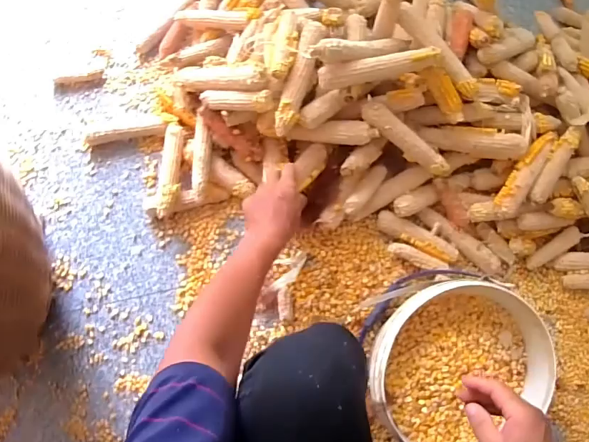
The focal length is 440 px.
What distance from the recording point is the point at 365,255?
2.579ft

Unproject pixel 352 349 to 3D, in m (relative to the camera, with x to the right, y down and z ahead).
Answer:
(0.050, 0.115, 0.380)

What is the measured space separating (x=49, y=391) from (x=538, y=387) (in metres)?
0.90

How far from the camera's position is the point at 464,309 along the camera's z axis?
0.58 meters

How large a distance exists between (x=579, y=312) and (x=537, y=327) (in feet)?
1.03

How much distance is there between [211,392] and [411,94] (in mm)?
560

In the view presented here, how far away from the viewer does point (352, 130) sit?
2.304 ft

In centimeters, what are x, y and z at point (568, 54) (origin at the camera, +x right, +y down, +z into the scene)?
(54.6, -35.7, 73.2)

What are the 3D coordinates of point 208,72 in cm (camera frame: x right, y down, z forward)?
(-16.1, -26.0, 74.5)

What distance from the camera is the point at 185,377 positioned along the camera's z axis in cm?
34.1

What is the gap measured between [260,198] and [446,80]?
36.7 cm

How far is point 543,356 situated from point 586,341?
0.33 meters

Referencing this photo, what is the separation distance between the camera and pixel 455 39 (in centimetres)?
68.1

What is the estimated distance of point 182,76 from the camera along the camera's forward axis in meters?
0.78

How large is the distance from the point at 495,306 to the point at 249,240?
363mm

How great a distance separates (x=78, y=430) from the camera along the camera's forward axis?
73.8 centimetres

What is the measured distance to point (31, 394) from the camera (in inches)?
29.81

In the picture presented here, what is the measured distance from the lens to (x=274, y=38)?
2.353ft
